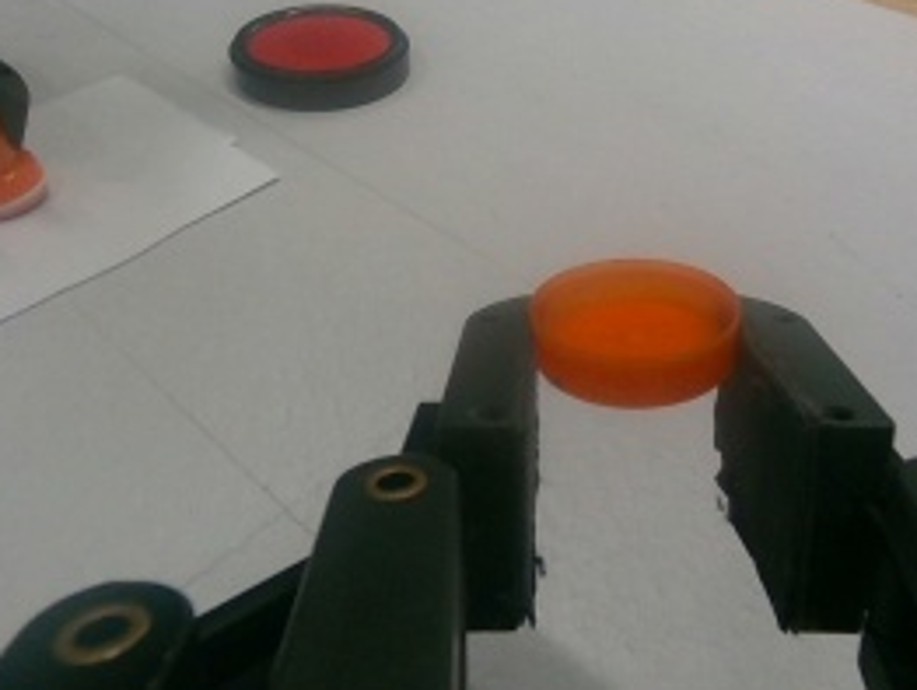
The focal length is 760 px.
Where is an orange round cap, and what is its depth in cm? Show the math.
Pixel: (631, 316)
Edge pixels: (537, 334), (736, 334)
Size in the image = 736 - 537 = 199 px
Real size: about 2.5 cm
Depth = focal length * real size / size in the image = 760 * 2.5 / 199 = 9.5 cm
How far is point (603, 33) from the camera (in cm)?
35.1
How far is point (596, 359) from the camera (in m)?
0.09
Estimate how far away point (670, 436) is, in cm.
18.4
